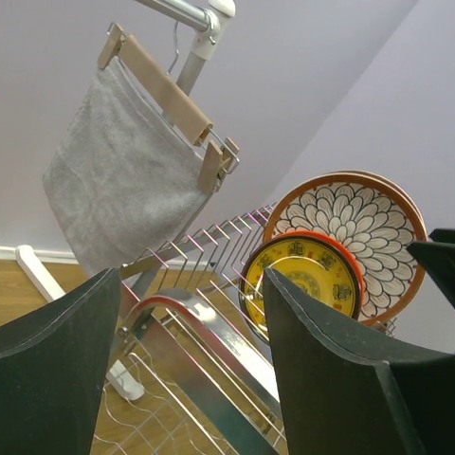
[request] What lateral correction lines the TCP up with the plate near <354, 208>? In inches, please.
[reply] Right 8.1 in
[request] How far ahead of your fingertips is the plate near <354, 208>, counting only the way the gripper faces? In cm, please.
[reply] 26.2 cm
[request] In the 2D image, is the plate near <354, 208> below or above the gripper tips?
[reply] Above
